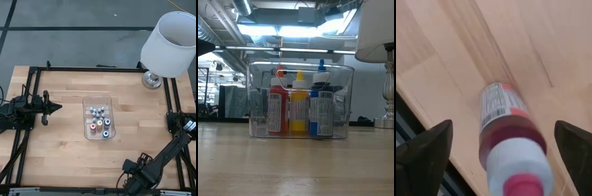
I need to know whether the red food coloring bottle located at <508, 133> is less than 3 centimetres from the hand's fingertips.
yes
